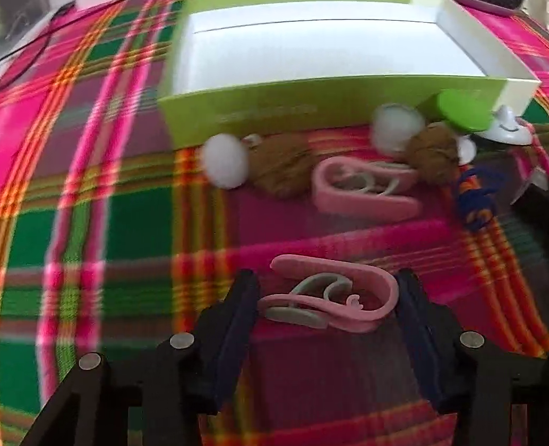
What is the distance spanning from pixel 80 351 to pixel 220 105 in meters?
0.133

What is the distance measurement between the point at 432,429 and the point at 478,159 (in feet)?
0.487

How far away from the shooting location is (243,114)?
0.159 meters

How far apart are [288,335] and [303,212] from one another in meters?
0.057

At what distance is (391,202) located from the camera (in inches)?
5.24

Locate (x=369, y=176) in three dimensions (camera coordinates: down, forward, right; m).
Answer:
(-0.021, 0.141, 0.042)

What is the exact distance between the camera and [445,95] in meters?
0.149

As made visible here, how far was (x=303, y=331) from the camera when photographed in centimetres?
12.2

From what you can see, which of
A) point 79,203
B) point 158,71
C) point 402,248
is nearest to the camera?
point 402,248

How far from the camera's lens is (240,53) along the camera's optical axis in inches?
8.80

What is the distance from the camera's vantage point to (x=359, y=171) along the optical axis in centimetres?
14.2

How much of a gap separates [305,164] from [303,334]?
0.071 metres

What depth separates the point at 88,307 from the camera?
0.130m

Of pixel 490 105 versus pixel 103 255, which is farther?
pixel 490 105

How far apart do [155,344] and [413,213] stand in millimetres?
124

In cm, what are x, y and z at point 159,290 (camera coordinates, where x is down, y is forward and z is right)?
(3.0, 13.4, -5.0)

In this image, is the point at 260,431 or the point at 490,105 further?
the point at 490,105

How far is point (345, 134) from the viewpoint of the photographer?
0.173m

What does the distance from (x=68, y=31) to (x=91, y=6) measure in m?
0.078

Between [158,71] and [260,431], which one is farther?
[158,71]

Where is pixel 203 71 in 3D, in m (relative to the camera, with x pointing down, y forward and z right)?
(-0.106, 0.212, -0.054)

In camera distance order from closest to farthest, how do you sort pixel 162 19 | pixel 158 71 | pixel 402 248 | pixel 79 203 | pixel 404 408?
pixel 404 408
pixel 402 248
pixel 79 203
pixel 158 71
pixel 162 19

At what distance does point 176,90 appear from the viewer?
0.178 meters
